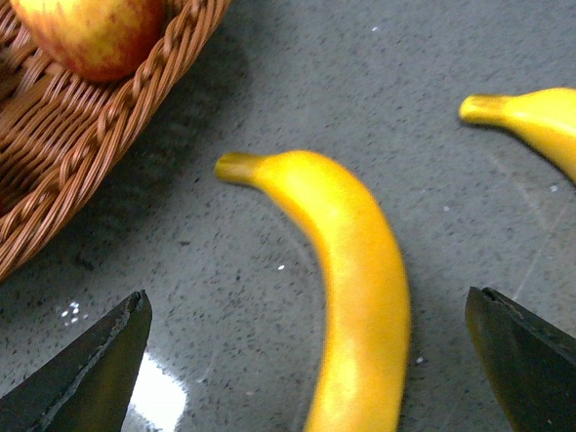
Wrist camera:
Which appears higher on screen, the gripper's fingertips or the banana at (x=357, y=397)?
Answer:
the gripper's fingertips
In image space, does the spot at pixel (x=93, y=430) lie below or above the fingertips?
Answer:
below
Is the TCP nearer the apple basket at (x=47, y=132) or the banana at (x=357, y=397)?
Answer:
the banana
